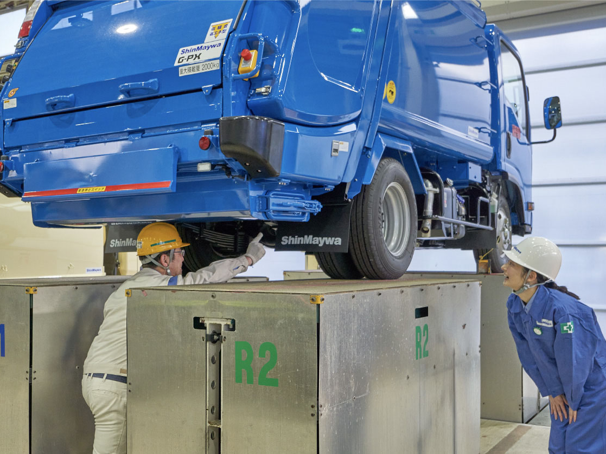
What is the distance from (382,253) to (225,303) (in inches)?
61.0

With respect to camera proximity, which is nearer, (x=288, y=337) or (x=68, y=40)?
(x=288, y=337)

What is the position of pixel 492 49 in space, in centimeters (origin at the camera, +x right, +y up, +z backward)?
(168, 158, -573)

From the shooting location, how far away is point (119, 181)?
11.0 ft

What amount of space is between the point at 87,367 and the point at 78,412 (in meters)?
0.63

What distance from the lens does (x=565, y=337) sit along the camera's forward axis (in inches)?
141

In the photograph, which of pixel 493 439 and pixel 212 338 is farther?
pixel 493 439

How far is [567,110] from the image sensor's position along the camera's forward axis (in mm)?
9367

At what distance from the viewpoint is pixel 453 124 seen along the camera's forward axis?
496 centimetres

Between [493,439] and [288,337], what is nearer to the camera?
[288,337]

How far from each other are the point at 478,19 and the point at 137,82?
3284mm

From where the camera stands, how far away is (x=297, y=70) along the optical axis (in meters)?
3.24

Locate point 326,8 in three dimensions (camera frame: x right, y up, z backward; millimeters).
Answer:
(129, 1180, -3470)

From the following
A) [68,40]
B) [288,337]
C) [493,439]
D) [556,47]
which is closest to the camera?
[288,337]

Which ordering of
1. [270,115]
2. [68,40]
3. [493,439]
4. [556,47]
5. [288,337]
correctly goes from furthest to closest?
[556,47] > [493,439] > [68,40] > [270,115] > [288,337]

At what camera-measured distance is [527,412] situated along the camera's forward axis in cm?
613

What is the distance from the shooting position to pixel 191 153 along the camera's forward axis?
3230mm

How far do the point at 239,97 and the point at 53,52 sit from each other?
1433mm

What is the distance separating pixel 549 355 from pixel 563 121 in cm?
645

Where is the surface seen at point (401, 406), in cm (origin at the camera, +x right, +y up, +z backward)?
(51, -92, -331)

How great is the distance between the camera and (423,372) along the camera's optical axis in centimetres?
362

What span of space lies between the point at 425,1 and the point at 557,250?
1891 millimetres

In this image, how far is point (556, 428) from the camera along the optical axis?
387 centimetres
